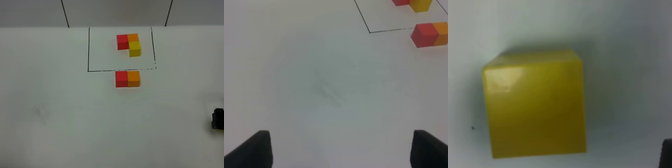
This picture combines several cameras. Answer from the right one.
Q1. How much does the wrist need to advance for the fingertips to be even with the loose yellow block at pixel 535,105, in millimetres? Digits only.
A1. 6

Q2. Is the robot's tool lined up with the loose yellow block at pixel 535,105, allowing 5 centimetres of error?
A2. yes

